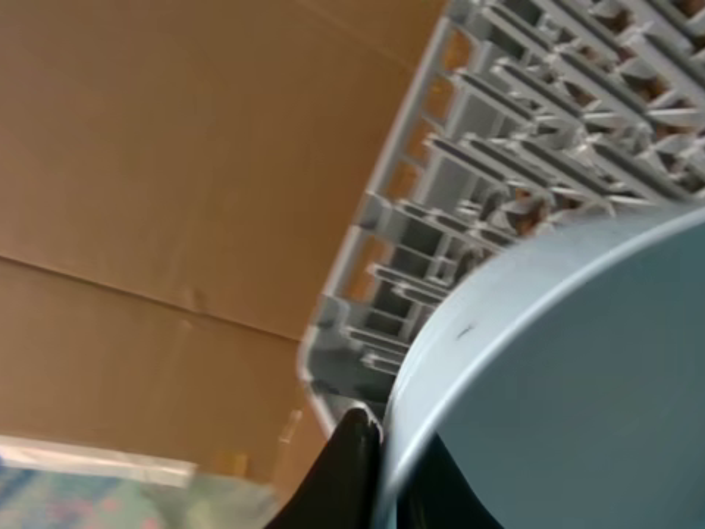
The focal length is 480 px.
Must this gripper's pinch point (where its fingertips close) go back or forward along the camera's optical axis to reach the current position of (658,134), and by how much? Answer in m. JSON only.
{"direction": "forward", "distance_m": 0.175}

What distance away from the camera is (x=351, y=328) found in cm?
38.1

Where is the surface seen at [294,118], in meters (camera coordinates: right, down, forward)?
(-0.067, -0.172, 0.566)

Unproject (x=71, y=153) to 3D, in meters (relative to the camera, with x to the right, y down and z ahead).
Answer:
(-0.293, -0.116, 0.511)

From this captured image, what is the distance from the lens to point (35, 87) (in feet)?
1.600

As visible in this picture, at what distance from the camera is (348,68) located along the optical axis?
1.867 ft

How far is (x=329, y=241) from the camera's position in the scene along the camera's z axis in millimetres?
617

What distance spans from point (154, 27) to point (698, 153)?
51.6 centimetres

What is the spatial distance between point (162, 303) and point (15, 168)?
0.202m

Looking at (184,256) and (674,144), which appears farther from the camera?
(184,256)

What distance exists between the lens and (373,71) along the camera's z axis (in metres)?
0.578

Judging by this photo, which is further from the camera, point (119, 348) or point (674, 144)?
point (119, 348)

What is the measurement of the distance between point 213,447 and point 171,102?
0.437 m

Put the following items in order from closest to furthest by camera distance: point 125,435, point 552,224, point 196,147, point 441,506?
1. point 441,506
2. point 552,224
3. point 196,147
4. point 125,435

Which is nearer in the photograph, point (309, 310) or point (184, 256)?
point (184, 256)

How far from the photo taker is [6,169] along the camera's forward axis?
499 millimetres

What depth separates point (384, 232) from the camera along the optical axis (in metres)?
0.418

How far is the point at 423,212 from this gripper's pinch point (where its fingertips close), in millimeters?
285

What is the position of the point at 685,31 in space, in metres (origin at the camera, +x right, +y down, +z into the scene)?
(0.196, -0.137, 0.268)

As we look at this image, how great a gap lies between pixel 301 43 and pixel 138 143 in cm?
21.2

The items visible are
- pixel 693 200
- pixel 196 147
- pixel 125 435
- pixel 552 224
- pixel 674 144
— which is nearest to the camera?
pixel 693 200

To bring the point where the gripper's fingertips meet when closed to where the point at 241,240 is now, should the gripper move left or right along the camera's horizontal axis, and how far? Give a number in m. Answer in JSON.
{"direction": "left", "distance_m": 0.137}

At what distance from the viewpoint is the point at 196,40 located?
0.517 meters

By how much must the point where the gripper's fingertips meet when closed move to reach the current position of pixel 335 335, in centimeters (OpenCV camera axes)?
(-1.9, 2.9, 32.7)

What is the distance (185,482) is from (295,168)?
0.441 meters

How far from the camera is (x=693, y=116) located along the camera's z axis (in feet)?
0.819

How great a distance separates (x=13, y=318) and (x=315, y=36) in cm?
45.7
